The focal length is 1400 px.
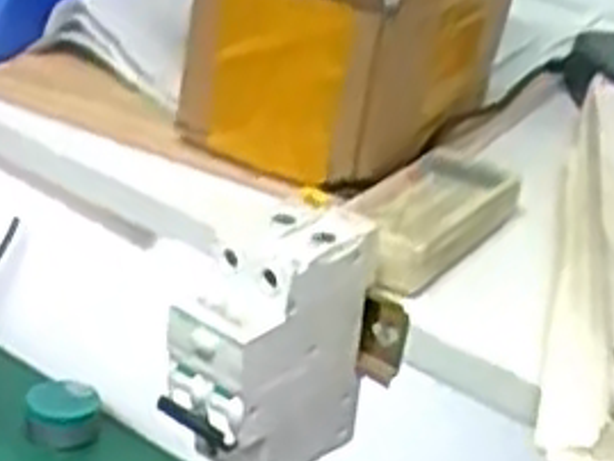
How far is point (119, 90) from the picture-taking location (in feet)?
2.038

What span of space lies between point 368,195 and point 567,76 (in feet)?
0.708

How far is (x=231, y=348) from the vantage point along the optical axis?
45.7cm

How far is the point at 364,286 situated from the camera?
492 mm

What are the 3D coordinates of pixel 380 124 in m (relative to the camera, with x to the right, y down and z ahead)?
(0.028, -0.042, 0.560)

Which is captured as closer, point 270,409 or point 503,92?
point 270,409

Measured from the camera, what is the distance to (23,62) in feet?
2.186

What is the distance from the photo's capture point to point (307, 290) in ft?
1.537

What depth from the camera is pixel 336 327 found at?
490 mm

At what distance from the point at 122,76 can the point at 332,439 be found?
20.0 centimetres

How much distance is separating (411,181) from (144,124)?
0.417ft

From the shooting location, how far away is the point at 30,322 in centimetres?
133.7

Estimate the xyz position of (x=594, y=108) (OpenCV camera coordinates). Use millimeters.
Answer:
(125, -53, 633)

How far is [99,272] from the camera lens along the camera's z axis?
4.289ft

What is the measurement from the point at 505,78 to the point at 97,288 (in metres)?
0.695

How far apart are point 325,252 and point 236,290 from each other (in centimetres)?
3.2

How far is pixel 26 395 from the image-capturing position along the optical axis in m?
1.210

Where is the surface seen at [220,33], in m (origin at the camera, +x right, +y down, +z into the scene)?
(-0.034, -0.077, 0.550)

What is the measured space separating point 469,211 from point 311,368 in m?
0.093
